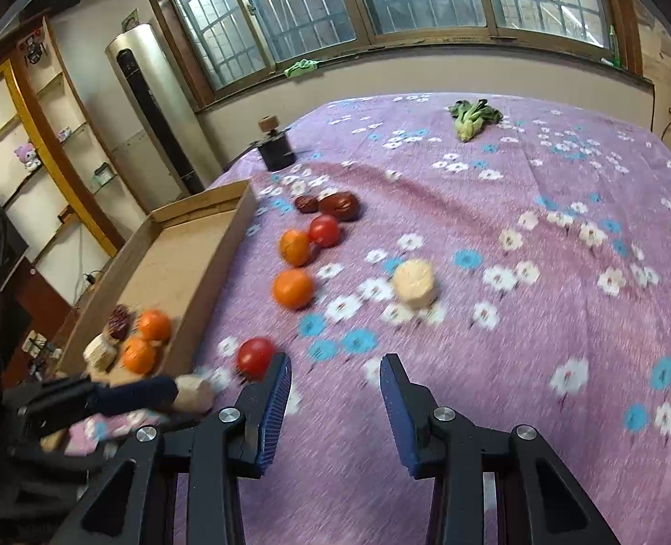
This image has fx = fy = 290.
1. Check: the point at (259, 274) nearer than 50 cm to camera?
yes
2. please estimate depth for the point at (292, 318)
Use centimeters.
22 cm
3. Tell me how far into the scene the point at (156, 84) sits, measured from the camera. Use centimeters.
129 cm
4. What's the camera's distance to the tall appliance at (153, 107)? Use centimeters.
135 cm
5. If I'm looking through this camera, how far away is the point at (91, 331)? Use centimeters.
26 cm
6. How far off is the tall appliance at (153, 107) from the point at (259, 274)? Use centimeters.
188 cm
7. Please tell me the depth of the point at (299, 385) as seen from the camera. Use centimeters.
18 cm
